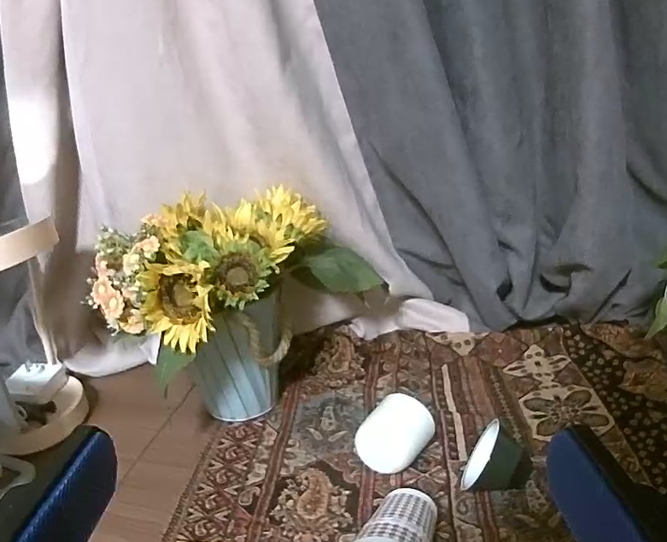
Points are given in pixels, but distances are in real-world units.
How far would I have to move to get from the spot at pixel (308, 67) to the spot at pixel (473, 149) in a straight line? -> It comes to 23.8 centimeters.
The spot at pixel (357, 343) is less than 43 centimeters from camera, true? -> no
Nearer to camera: the spot at pixel (473, 149), or the spot at pixel (123, 327)? -> Pretty sure it's the spot at pixel (123, 327).
I want to know how far the spot at pixel (370, 8) is from the camera. -> The spot at pixel (370, 8) sits about 56.1 centimeters away.
